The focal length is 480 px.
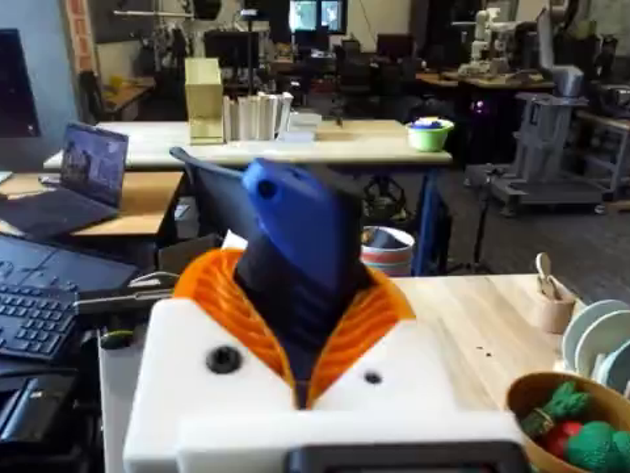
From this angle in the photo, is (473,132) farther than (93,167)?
Yes

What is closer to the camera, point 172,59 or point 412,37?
point 172,59

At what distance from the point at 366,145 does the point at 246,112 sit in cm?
60.9

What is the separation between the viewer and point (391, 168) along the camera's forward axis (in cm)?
222.3

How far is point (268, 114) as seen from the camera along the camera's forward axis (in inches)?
91.81

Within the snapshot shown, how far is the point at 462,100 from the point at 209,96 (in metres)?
3.464

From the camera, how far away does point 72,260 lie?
33.66 inches

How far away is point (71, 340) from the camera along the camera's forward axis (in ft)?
2.303

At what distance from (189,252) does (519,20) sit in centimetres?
518.4

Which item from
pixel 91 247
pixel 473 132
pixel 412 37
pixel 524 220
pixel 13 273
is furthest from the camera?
pixel 412 37

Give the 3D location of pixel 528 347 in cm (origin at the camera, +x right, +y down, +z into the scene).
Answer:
(32.6, 17.0, 75.3)

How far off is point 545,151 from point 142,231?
11.321 feet

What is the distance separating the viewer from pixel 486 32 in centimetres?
509.6

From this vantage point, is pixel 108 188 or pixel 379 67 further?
pixel 379 67

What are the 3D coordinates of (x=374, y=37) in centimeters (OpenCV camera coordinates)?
(75.5, -253.2, 610.7)

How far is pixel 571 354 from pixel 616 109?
13.125 feet

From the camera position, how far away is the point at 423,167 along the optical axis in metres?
2.247

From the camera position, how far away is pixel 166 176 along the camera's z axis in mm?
1779

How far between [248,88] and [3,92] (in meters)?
3.142

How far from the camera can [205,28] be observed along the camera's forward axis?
205.71 inches

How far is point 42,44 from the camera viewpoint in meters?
2.483

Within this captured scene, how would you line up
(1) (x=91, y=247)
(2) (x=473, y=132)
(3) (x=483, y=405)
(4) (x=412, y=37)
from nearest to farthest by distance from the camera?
1. (3) (x=483, y=405)
2. (1) (x=91, y=247)
3. (2) (x=473, y=132)
4. (4) (x=412, y=37)

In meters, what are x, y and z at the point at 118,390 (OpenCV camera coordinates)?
(-0.111, 0.088, 0.269)
